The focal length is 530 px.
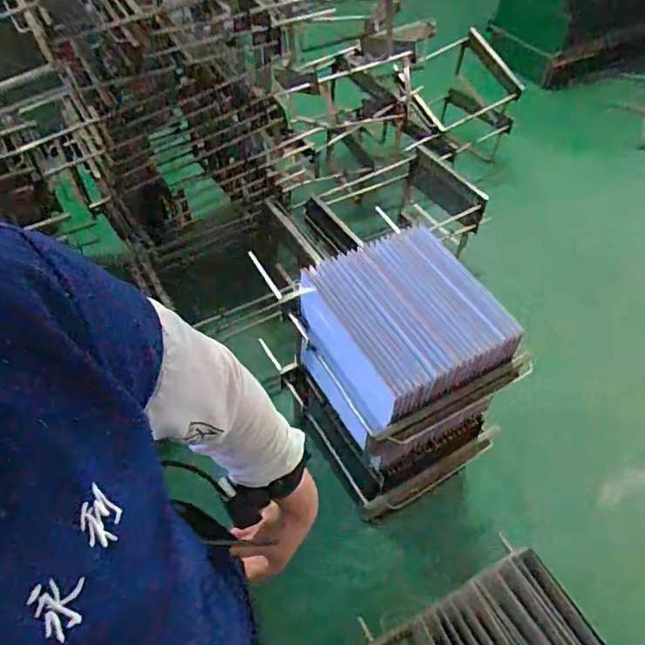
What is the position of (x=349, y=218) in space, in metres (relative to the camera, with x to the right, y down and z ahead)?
(0.133, -0.520, 2.630)

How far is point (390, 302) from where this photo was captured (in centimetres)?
124.2

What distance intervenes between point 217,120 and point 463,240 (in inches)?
44.19

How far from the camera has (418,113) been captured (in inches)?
101.72

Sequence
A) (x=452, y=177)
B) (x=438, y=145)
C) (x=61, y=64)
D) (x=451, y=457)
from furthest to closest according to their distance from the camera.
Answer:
(x=438, y=145), (x=452, y=177), (x=61, y=64), (x=451, y=457)

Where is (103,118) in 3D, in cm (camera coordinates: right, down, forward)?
(-72.3, -67.4, 173.6)

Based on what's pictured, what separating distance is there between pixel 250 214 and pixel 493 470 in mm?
1336

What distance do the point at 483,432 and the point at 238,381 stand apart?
1.11 m

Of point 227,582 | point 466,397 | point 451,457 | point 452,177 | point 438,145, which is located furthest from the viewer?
point 438,145

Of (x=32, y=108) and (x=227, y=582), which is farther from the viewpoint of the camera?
(x=32, y=108)

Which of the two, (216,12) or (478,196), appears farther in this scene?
(478,196)

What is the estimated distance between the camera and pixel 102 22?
1.61 metres

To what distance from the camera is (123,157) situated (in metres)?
1.89

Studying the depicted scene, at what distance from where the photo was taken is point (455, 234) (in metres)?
2.19

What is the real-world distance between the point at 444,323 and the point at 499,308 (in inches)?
4.85

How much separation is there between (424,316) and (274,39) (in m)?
1.15

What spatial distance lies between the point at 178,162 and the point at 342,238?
0.74 m

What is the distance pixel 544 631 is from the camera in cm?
109.9

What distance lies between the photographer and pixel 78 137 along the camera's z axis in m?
1.74

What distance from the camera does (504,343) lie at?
1129 mm

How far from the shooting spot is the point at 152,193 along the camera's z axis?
2023 millimetres

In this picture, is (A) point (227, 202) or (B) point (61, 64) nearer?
(B) point (61, 64)

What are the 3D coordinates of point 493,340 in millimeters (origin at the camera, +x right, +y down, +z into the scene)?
(369, 38, 1134)
